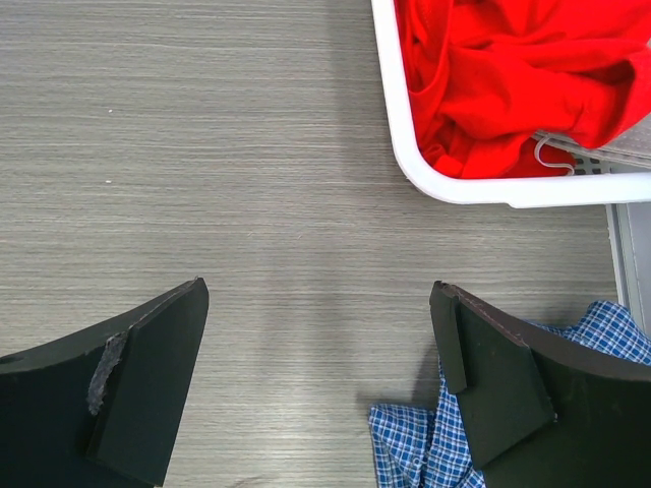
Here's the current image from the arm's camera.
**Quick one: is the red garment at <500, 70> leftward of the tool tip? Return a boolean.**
false

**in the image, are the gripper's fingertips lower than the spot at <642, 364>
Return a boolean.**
false

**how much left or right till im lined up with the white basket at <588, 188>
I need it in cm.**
right 15.0 centimetres

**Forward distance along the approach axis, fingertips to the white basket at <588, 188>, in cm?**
8.5 centimetres

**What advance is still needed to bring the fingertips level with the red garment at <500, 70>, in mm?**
138 millimetres

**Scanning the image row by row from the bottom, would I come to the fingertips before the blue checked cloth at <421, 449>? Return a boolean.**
false

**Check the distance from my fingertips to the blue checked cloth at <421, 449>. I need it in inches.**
6.4 inches

